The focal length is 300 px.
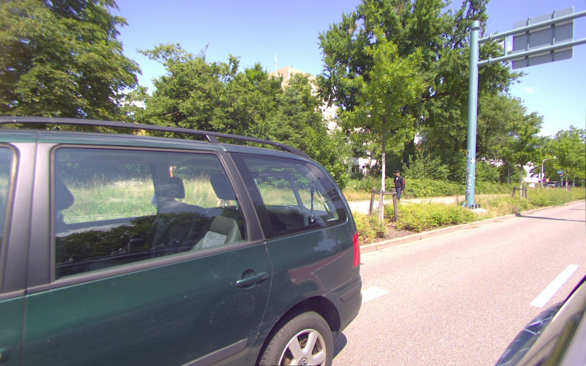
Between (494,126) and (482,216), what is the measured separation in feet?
91.1

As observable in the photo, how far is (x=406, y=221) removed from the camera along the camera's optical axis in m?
8.33

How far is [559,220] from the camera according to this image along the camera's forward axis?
12025mm

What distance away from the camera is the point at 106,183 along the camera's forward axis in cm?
166

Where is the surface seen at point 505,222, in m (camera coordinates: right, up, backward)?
(7.90, -1.51, -11.07)

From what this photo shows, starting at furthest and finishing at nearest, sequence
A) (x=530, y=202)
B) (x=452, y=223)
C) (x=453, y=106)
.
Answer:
(x=453, y=106), (x=530, y=202), (x=452, y=223)

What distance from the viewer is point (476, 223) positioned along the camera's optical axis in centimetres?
1026

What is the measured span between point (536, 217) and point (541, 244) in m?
7.06

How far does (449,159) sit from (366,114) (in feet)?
65.4

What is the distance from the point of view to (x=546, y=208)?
661 inches

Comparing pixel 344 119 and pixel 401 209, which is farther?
pixel 401 209

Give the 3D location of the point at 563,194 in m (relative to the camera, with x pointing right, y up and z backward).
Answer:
(18.33, -0.99, -20.20)

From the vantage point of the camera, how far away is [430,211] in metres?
9.23

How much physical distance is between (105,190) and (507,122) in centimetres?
4039

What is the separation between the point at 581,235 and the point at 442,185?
48.5 feet

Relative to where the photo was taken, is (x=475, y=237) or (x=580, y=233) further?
(x=580, y=233)

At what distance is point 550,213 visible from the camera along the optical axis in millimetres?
14450

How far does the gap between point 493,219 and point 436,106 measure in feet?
58.7

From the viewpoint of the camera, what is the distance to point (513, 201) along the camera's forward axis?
48.2 feet

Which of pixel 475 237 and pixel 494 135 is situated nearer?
pixel 475 237

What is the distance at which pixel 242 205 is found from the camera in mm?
3425

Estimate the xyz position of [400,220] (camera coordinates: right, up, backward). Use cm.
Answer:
(311, -110, -847)

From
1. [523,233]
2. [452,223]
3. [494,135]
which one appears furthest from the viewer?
[494,135]
